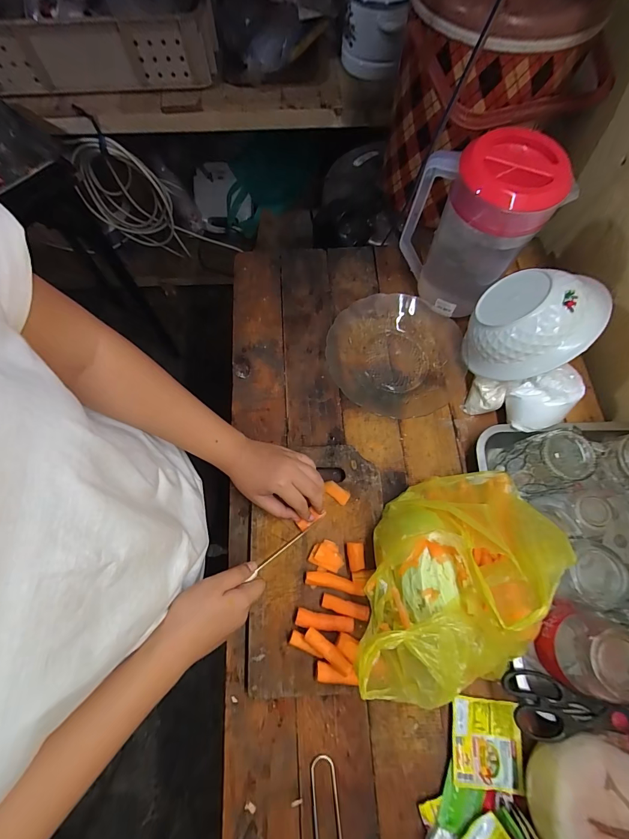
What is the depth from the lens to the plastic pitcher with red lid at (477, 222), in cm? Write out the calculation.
Opposite edges: (557, 142), (418, 294)
Real size parallel to the image plane ≈ 29.6 cm
Apparent size = √((557 - 418)² + (294 - 142)²) = 206 px
Focal length ≈ 360 px
Depth = focal length × real size / apparent size = 360 × 29.6 / 206 = 51.7 cm
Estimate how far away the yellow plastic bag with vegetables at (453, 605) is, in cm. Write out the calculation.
Opposite edges: (443, 476), (441, 707)
Real size parallel to the image plane ≈ 24.9 cm
Apparent size = √((443 - 441)² + (707 - 476)²) = 231 px
Depth = focal length × real size / apparent size = 360 × 24.9 / 231 = 38.8 cm
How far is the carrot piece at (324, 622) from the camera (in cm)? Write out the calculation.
Opposite edges: (295, 616), (354, 628)
Real size parallel to the image plane ≈ 7.3 cm
Apparent size = √((354 - 295)² + (628 - 616)²) = 60 px
Depth = focal length × real size / apparent size = 360 × 7.3 / 60 = 43.8 cm
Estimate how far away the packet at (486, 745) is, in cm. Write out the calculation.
Opposite edges: (486, 699), (486, 791)
Real size parallel to the image plane ≈ 10.5 cm
Apparent size = 791 - 699 = 92 px
Depth = focal length × real size / apparent size = 360 × 10.5 / 92 = 41.1 cm
